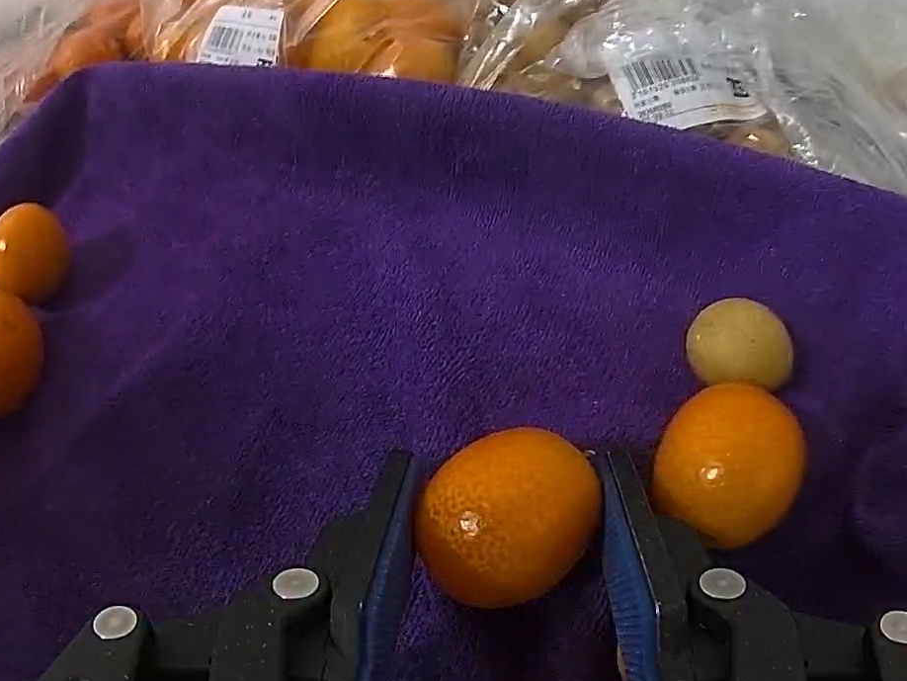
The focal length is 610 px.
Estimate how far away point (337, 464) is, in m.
0.134
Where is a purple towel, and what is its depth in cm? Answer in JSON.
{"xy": [317, 272], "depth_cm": 16.9}
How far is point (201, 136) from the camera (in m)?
0.194
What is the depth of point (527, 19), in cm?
19.2
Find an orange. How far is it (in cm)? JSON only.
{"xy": [509, 513], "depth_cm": 9.9}
